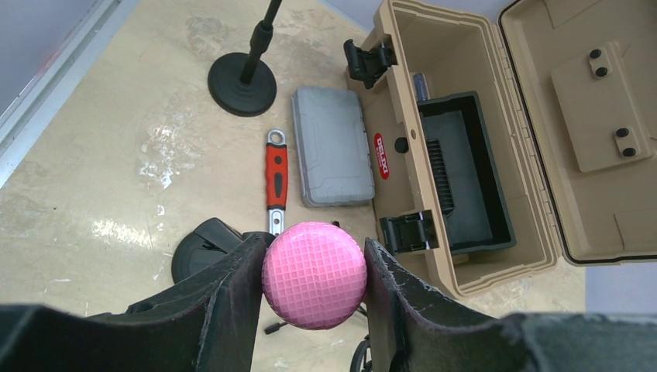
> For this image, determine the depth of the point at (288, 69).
about 59.2 cm
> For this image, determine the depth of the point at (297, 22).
about 62.6 cm
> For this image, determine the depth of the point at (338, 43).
about 65.4 cm
